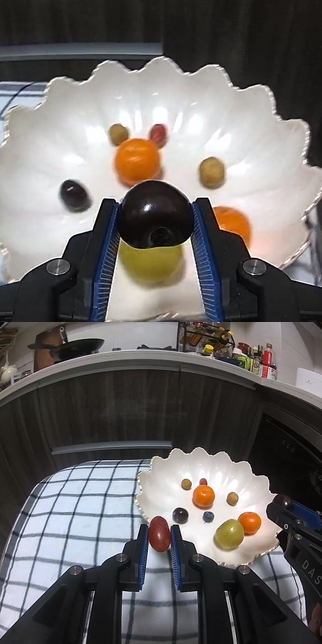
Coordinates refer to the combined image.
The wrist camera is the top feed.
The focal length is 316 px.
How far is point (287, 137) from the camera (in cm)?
27.0
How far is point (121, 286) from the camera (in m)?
0.213
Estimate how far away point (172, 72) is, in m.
0.358
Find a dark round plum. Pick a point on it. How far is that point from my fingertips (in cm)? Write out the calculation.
Where the fingertips would meet: at (157, 209), depth ≈ 12.9 cm
Dark round plum: at (154, 214), depth ≈ 10.7 cm
Ahead = object depth - fingertip depth = 10.7 - 12.9 = -2.2 cm
Right of the fingertips ≈ -0.1 cm
Down from the fingertips ≈ -0.4 cm
Distance = √(ahead² + right² + down²) = √((-2.2)² + (-0.1)² + (-0.4)²) = 2.2 cm
